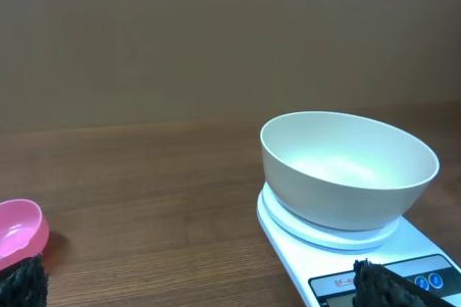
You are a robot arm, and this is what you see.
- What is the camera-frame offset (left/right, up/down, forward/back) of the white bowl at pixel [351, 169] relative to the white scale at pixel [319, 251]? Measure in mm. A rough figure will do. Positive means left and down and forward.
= -67, -75, 86
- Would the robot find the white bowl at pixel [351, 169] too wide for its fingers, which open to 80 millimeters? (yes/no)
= yes
